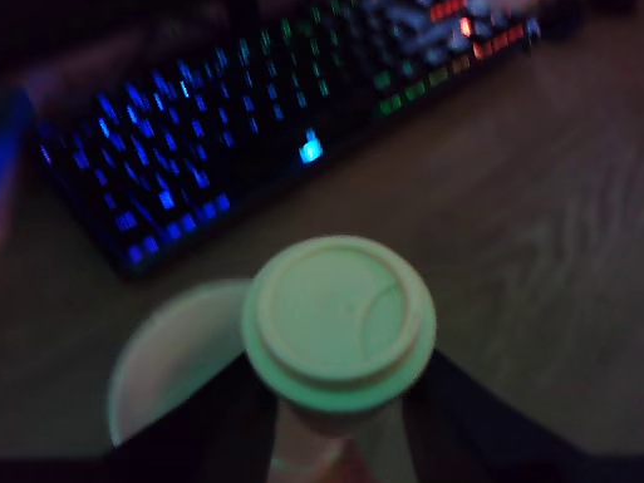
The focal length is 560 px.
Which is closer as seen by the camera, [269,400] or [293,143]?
[269,400]

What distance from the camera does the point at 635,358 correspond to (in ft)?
0.917

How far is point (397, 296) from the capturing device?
0.094m

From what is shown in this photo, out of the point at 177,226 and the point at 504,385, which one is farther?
the point at 177,226

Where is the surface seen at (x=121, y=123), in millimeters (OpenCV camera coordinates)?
(-126, -74, 353)

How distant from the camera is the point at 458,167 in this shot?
374mm

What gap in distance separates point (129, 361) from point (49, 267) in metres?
0.166

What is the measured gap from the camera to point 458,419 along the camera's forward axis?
87 mm

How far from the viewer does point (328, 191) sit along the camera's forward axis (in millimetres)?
365

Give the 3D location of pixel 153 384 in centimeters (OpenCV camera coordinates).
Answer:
(-6.2, 5.3, 21.0)

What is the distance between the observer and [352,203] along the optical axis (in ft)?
1.169

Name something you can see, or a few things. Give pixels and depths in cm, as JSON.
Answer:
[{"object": "pale coffee capsule", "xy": [339, 320], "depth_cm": 9.0}]

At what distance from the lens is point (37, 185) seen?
0.378 m

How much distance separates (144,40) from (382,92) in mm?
204

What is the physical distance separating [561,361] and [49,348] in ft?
0.849

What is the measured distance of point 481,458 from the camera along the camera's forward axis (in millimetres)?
77

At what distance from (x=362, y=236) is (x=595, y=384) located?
14.2 cm

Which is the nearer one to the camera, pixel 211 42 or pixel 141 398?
pixel 141 398
